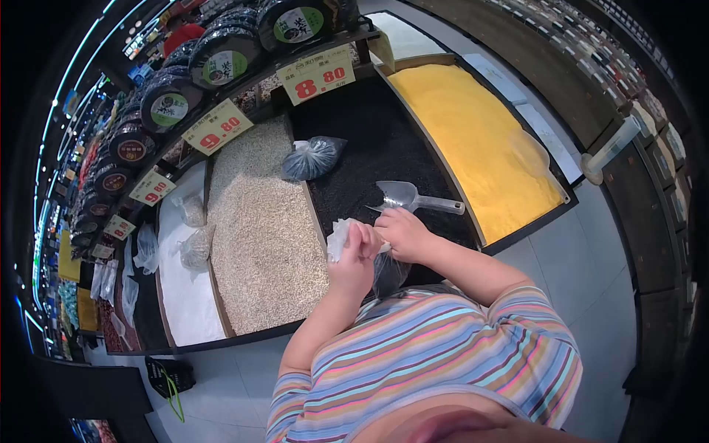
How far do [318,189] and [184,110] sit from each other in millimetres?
487

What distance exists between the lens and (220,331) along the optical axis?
581 mm

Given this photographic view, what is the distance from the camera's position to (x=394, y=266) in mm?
421

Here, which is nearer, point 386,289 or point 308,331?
point 308,331

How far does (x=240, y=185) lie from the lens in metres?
0.644

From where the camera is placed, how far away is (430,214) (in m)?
0.592

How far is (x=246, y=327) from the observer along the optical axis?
23.03 inches

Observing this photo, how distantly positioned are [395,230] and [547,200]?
54.3cm

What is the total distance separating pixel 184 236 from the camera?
0.656 m

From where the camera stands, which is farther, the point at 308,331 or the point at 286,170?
the point at 286,170

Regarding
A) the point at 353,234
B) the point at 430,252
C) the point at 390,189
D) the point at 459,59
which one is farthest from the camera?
the point at 459,59

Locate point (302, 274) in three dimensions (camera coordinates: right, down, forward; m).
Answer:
(-0.154, 0.124, 0.602)

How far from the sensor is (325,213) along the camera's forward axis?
61.0cm

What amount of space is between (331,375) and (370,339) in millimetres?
72

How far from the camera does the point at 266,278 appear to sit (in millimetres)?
604

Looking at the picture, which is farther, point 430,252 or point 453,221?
point 453,221

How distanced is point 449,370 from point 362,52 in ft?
3.028

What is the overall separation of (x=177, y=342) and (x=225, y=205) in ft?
2.036

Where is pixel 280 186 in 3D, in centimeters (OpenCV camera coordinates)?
(-23.7, -12.9, 65.2)

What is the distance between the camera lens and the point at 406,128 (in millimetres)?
639

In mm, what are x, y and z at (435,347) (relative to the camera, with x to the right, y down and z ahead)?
(88, 137, 226)

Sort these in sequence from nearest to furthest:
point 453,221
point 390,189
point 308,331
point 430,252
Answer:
point 308,331, point 430,252, point 453,221, point 390,189

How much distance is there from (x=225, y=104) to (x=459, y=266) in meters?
0.713
